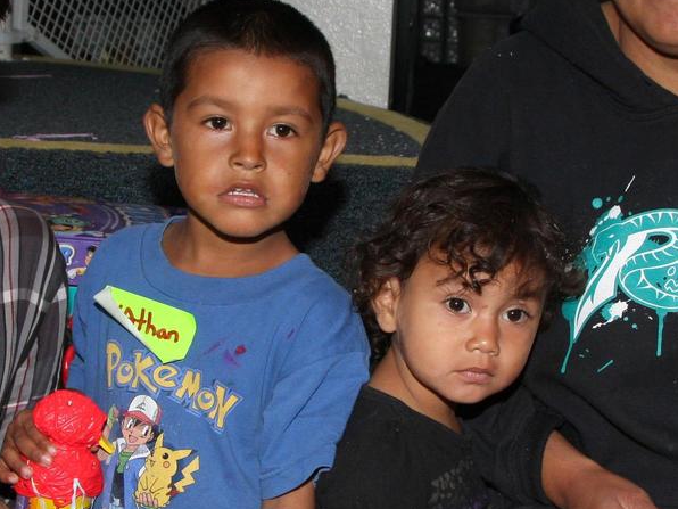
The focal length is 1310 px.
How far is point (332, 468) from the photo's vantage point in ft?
4.66

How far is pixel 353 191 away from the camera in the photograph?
2594 millimetres

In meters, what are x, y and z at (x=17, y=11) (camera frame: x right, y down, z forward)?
(-1.01, -0.76, 4.13)

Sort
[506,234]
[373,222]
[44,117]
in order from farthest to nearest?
[44,117] > [373,222] > [506,234]

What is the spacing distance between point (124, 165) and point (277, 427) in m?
1.28

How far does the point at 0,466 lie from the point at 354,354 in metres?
0.44

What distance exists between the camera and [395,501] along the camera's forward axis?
1.38m

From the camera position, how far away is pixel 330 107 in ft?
5.35

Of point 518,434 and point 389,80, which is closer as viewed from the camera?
point 518,434

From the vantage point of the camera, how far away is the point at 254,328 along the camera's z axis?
152 centimetres

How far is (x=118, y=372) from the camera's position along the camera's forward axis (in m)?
1.57

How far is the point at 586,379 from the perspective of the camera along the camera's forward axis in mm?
1589

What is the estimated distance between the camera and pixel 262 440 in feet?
4.88

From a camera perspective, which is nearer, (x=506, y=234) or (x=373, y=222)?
(x=506, y=234)

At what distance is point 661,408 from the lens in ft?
5.10

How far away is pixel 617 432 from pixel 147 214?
1.00 meters

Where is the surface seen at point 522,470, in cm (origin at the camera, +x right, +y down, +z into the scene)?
(22, 26, 158)

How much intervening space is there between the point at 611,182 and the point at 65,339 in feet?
2.38

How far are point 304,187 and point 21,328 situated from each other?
15.2 inches

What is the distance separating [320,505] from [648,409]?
1.39 feet

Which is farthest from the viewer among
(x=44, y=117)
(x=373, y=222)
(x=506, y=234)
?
(x=44, y=117)

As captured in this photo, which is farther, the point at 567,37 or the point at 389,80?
the point at 389,80

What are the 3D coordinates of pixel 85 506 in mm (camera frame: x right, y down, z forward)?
(-283, 281, 1474)
